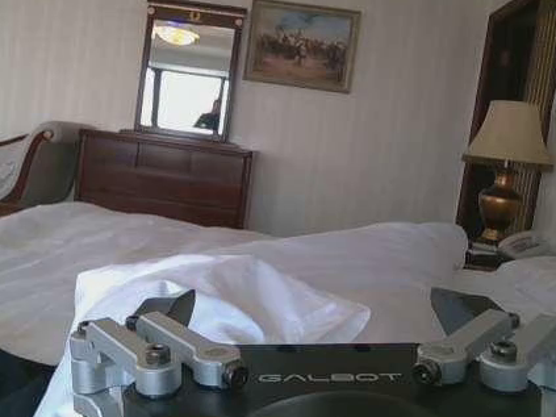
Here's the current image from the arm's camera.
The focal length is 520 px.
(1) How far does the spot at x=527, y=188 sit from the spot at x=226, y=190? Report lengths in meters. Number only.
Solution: 1.77
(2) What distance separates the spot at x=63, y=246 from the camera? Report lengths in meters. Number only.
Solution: 1.39
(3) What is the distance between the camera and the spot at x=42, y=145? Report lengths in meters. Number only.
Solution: 3.12
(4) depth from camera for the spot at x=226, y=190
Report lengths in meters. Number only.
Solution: 3.36
